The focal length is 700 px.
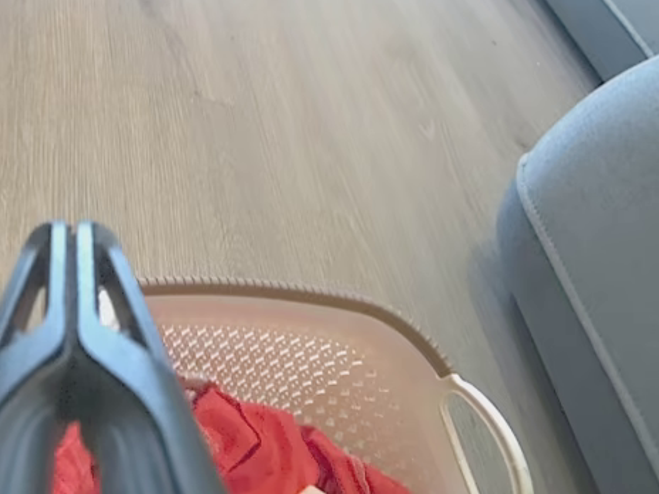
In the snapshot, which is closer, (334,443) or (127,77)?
(334,443)

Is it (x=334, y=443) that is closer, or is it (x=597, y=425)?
(x=334, y=443)

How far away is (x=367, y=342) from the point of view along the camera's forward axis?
550 millimetres

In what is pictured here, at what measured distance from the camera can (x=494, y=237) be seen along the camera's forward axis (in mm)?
917

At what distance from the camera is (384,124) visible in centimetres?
93.8

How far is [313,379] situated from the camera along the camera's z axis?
0.578 m

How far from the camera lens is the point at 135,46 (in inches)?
30.95

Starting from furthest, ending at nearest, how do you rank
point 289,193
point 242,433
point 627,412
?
point 289,193
point 627,412
point 242,433

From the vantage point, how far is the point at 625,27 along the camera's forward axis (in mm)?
1189

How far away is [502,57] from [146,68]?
631mm

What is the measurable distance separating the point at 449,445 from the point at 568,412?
25.6 centimetres

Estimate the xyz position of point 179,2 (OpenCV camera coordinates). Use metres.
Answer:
(-0.186, -0.321, 0.874)

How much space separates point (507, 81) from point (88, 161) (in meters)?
0.718

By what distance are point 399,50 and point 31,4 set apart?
543 millimetres

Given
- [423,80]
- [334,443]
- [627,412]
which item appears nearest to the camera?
[334,443]

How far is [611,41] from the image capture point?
122.2 centimetres

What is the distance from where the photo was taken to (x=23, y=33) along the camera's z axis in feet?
2.303

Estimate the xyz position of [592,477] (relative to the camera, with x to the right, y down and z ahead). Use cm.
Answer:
(22.9, 20.9, 77.6)

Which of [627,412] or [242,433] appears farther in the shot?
[627,412]

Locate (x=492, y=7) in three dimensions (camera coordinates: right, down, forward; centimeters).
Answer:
(26.8, -40.9, 127.8)

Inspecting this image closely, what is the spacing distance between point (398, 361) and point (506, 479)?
97 mm

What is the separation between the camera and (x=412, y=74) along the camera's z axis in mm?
1038

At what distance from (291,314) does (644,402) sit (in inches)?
12.17
